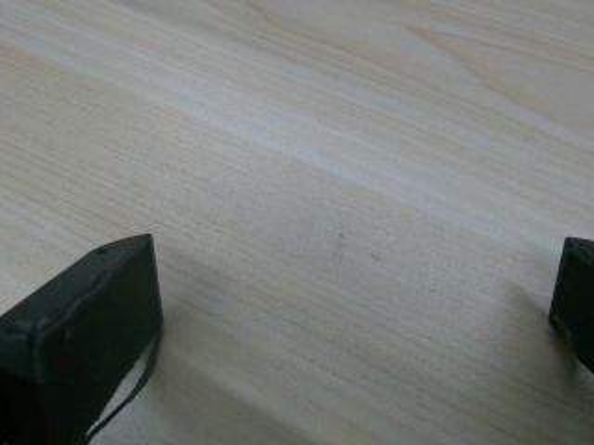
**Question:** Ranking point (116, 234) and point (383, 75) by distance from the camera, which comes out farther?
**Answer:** point (383, 75)

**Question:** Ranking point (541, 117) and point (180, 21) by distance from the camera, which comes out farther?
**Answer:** point (180, 21)

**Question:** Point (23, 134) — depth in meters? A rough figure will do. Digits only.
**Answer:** 0.13

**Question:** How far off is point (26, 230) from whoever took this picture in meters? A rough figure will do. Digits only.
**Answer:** 0.11

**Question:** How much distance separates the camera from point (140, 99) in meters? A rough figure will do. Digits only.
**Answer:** 0.13

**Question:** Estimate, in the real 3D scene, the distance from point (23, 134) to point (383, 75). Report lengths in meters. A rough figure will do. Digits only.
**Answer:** 0.12

